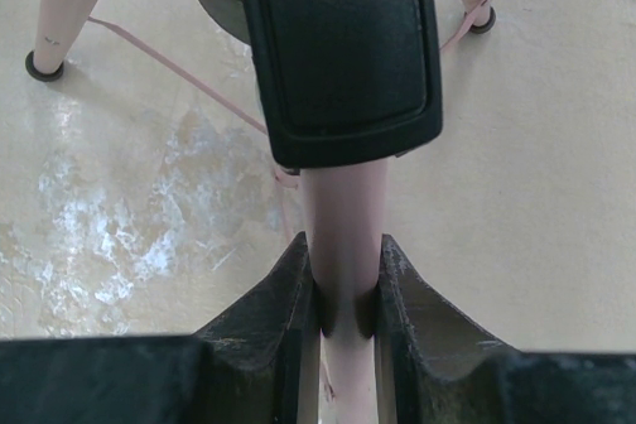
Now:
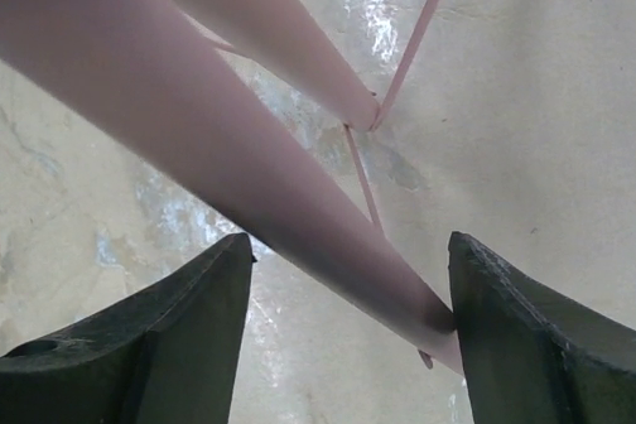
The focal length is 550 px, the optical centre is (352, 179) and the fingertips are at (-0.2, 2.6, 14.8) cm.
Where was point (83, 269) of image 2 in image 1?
out of view
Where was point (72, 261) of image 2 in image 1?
out of view
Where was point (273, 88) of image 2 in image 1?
[209, 123]
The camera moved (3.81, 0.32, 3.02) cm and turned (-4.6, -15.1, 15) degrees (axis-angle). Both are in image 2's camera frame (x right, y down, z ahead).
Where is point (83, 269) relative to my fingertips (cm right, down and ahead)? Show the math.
Same point in image 1: out of view, so can't triangulate
Depth by eye ≈ 33.7 cm
Right of the camera = (x - centre x) × depth / focal length = (83 - 352) × 33.7 / 550 = -16.5 cm
Down from the camera = (y - centre y) × depth / focal length = (269 - 179) × 33.7 / 550 = 5.5 cm
Offset = (right, down, depth) - fingertips = (-16.5, 5.5, 33.7) - (-0.2, 2.6, 14.8) = (-16.3, 2.9, 18.9) cm
Is that point where the fingertips would close? no
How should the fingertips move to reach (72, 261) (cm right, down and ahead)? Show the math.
Same point in image 1: out of view, so can't triangulate
Depth by eye ≈ 33.8 cm
Right of the camera = (x - centre x) × depth / focal length = (72 - 352) × 33.8 / 550 = -17.2 cm
Down from the camera = (y - centre y) × depth / focal length = (261 - 179) × 33.8 / 550 = 5.0 cm
Offset = (right, down, depth) - fingertips = (-17.2, 5.0, 33.8) - (-0.2, 2.6, 14.8) = (-17.0, 2.4, 19.0) cm
Is that point where the fingertips would close? no
